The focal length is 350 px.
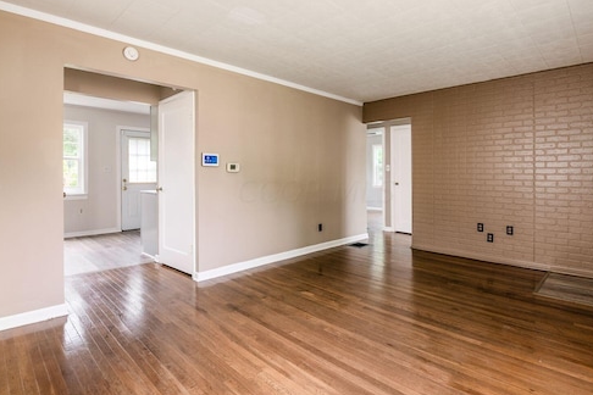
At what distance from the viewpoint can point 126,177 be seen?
25.6 ft

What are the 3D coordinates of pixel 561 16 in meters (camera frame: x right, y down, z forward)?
(2.25, -1.54, 2.79)

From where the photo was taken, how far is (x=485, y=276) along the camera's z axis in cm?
413

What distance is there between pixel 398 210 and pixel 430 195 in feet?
6.25

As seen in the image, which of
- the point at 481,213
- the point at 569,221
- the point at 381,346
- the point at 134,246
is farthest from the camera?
the point at 134,246

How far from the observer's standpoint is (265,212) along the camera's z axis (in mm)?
4847

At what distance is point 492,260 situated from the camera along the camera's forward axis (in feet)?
15.6

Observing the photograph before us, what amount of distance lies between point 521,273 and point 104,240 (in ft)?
22.5

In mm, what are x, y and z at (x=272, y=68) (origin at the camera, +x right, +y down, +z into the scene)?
(-289, -1634, 4403)

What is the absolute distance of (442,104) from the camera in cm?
520

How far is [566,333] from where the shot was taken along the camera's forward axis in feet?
8.52

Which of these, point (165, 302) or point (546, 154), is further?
point (546, 154)

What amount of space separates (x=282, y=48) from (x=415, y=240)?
3676 millimetres

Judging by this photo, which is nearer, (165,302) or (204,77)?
(165,302)

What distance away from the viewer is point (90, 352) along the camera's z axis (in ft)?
8.25

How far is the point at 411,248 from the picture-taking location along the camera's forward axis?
18.5 ft

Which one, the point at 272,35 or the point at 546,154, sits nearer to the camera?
the point at 272,35

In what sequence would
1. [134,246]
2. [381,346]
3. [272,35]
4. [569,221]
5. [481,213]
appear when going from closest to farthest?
[381,346]
[272,35]
[569,221]
[481,213]
[134,246]

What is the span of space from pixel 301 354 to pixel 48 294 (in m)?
2.28

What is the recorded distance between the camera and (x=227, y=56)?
3.98m

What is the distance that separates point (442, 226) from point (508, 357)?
3.19 m

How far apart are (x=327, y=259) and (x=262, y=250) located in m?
0.97

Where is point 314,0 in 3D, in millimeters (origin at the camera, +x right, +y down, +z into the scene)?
(144, -1528, 2661)
